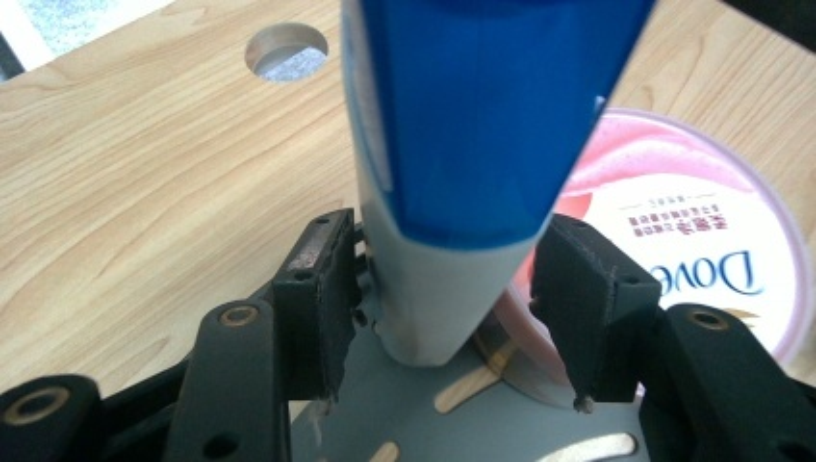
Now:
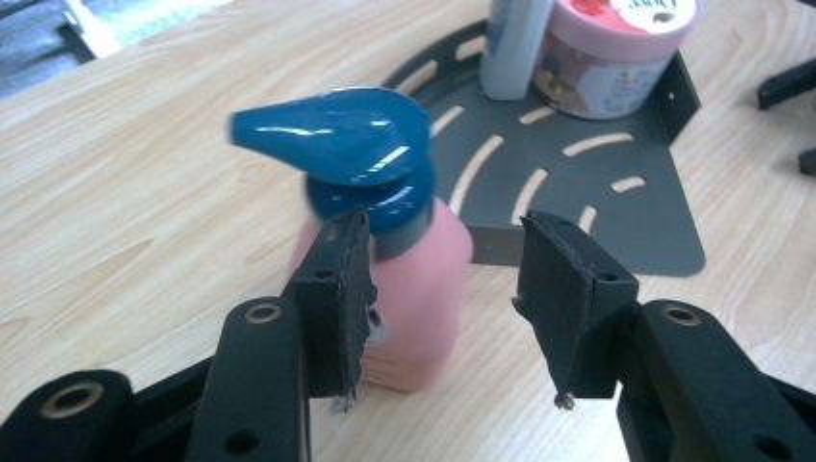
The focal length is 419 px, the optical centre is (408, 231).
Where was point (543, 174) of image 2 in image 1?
out of view
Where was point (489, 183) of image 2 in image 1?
out of view
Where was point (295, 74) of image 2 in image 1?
[55, 274]
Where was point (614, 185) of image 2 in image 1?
out of view
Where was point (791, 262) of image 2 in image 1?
out of view
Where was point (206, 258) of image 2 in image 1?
out of view
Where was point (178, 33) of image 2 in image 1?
out of view
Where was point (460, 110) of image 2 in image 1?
hidden
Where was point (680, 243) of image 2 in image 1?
out of view
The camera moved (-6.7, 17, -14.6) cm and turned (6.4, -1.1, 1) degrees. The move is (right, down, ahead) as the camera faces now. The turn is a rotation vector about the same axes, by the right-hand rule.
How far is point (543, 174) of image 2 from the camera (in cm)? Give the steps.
Same point in image 1: out of view, so can't triangulate
Depth: about 28.3 cm
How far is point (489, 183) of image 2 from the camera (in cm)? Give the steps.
Same point in image 1: out of view, so can't triangulate
Depth: about 27.8 cm
